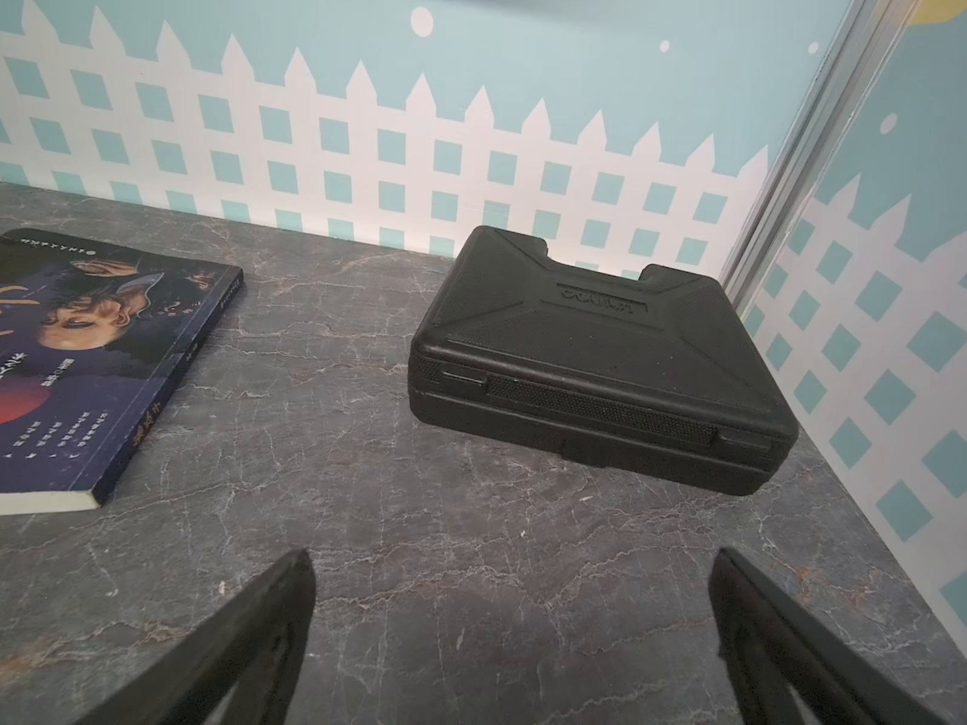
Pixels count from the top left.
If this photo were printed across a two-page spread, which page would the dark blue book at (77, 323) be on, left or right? left
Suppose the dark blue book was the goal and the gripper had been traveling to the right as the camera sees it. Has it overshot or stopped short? overshot
